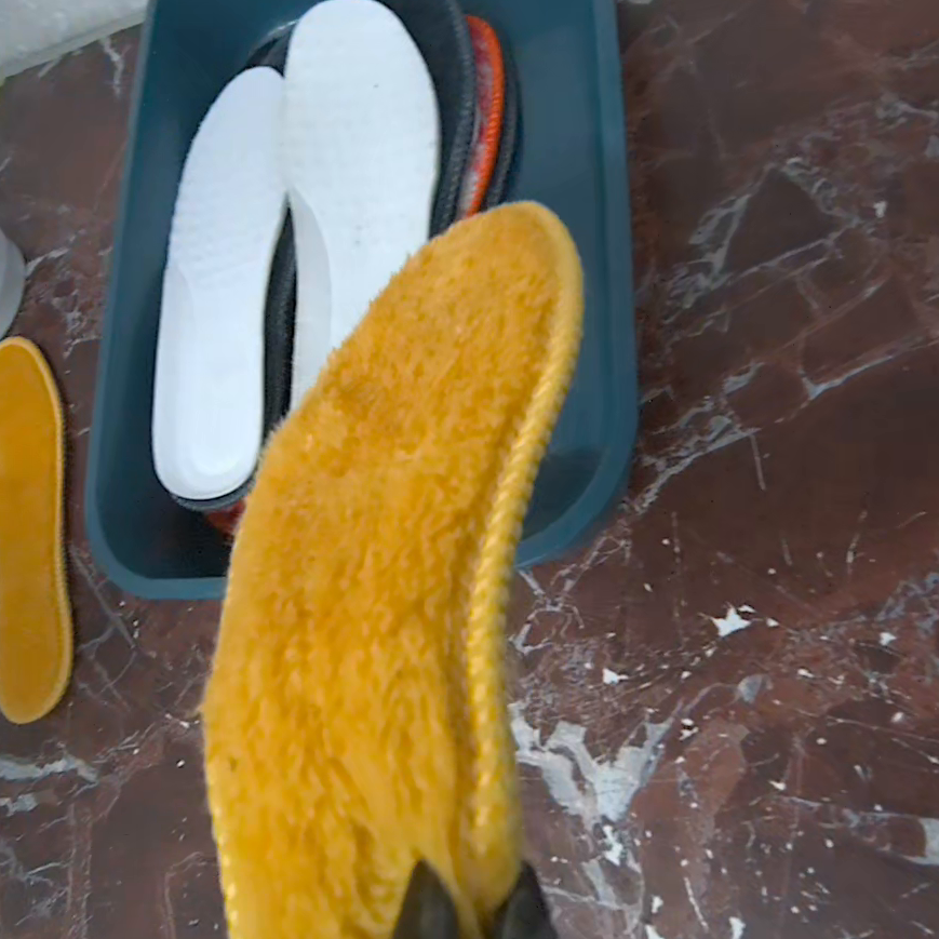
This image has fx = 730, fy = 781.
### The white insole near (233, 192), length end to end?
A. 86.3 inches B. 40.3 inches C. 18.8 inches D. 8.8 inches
D.

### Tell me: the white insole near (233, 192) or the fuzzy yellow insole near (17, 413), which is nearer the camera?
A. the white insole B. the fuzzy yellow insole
A.

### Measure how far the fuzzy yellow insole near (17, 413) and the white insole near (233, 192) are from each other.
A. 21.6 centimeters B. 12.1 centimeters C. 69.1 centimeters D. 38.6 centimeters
A.

